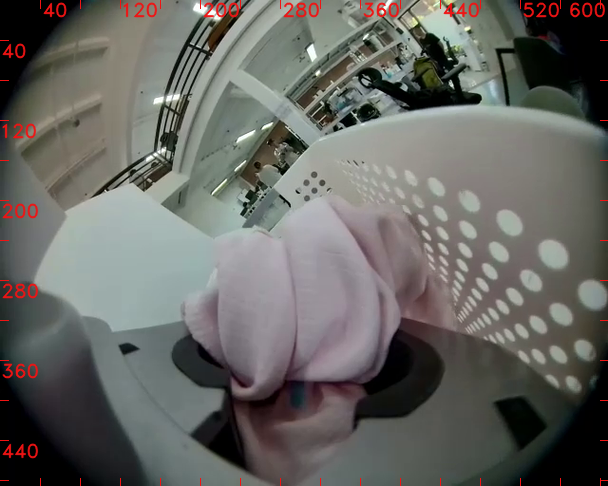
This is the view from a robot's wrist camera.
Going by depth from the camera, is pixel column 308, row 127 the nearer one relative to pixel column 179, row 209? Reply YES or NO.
YES
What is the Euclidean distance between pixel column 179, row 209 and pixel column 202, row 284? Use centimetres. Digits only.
398
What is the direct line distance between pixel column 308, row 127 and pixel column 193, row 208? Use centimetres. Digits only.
399
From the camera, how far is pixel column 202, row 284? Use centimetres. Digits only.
94
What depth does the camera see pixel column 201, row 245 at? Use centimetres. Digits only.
114
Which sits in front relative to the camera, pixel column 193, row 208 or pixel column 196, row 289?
pixel column 196, row 289
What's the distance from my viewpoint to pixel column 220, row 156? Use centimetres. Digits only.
386
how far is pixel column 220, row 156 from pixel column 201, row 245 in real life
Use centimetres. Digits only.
424
